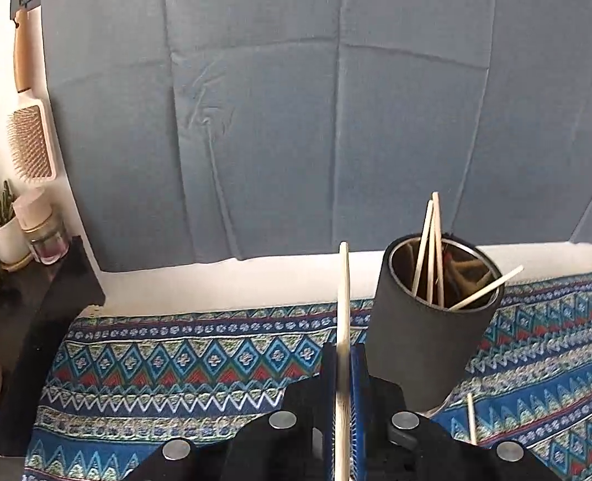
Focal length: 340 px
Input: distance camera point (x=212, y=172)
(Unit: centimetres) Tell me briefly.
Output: Close to 43.4 centimeters.
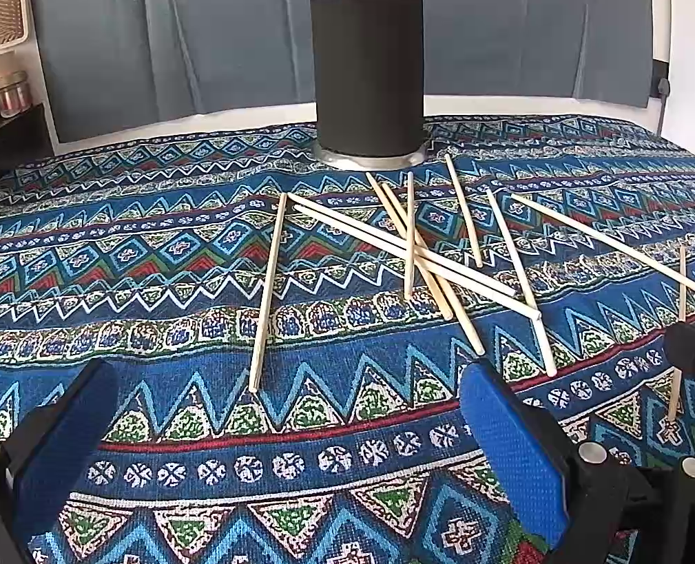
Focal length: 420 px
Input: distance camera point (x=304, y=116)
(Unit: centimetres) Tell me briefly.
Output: Close to 60.3 centimeters.
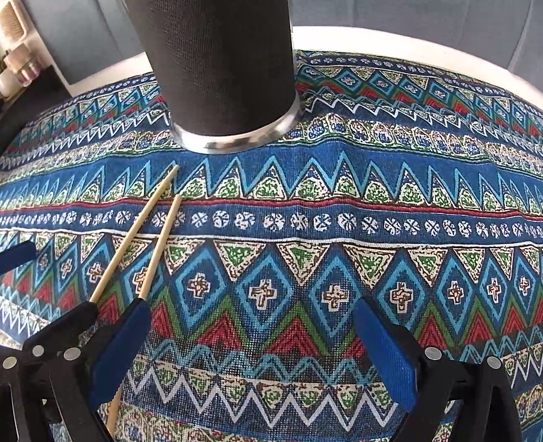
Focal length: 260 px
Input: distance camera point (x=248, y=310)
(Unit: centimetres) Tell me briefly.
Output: Close to 12.1 centimeters.
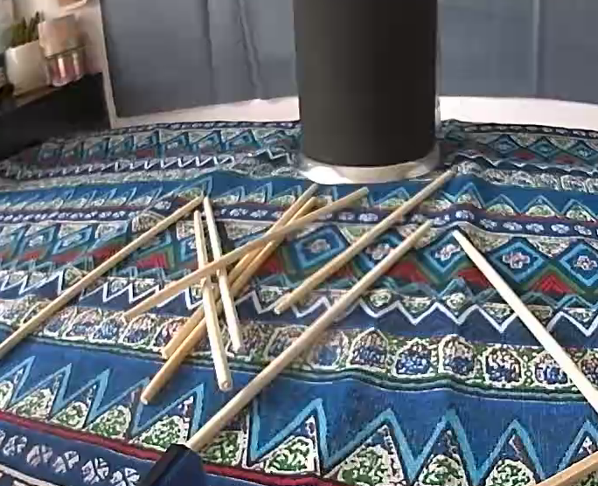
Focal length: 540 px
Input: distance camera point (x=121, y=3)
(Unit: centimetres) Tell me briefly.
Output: Close to 68.9 centimeters.
